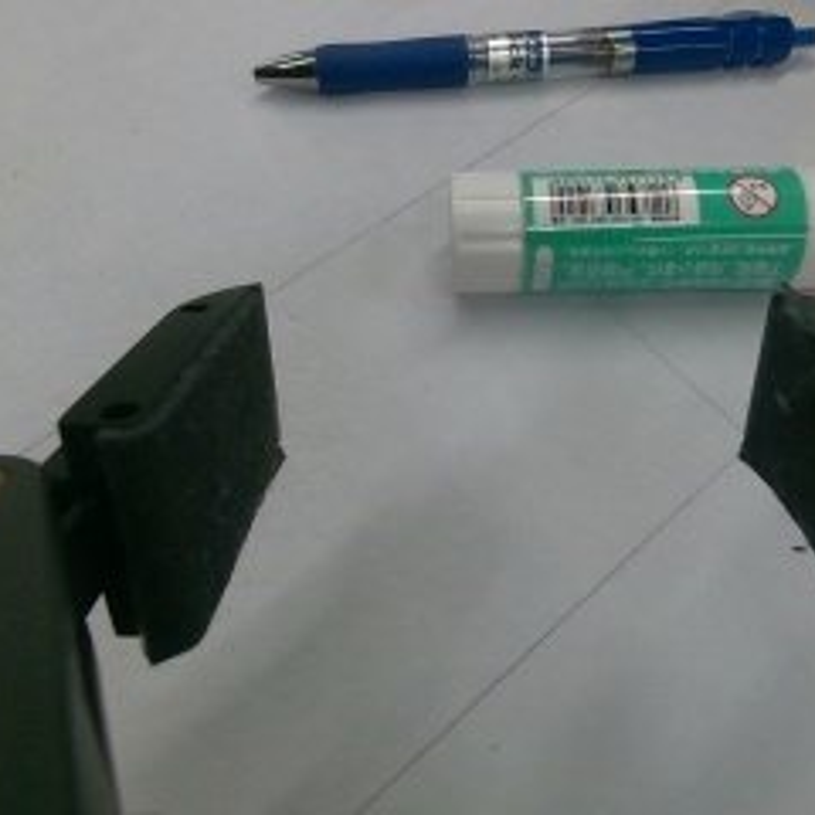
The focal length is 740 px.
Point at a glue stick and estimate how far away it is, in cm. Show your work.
Location: (731, 229)
Endpoints: (689, 172), (691, 287)
Size in pixels = √((691 − 689)² + (287 − 172)²) = 115 px
Real size ≈ 2.3 cm
Depth = focal length × real size / size in pixels = 740 × 2.3 / 115 = 14.8 cm
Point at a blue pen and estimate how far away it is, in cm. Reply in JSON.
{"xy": [741, 42], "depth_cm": 19.0}
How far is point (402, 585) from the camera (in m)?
0.14
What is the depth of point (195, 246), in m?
0.17
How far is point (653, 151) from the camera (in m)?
0.18
